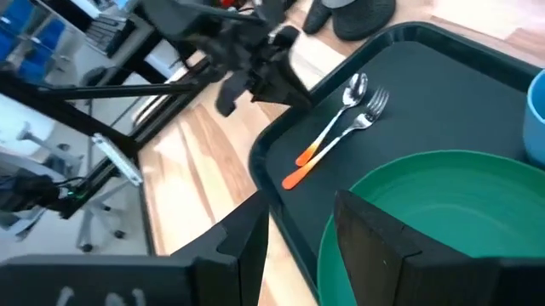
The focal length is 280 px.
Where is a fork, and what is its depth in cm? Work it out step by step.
Position in the image: (368, 117)
Edge pixels: (289, 189), (388, 93)
Size in the image = √((388 - 289)² + (189 - 93)²) = 138 px
Actual size ≈ 21.7 cm
Distance from the camera = focal length · actual size / size in the image = 280 · 21.7 / 138 = 44.0 cm
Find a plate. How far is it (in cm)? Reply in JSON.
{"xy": [464, 195], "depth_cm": 30.4}
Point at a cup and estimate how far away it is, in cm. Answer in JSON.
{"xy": [532, 148], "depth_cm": 26.3}
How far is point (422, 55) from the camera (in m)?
0.428
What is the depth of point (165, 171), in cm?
67.5
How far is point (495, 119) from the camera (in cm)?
33.2
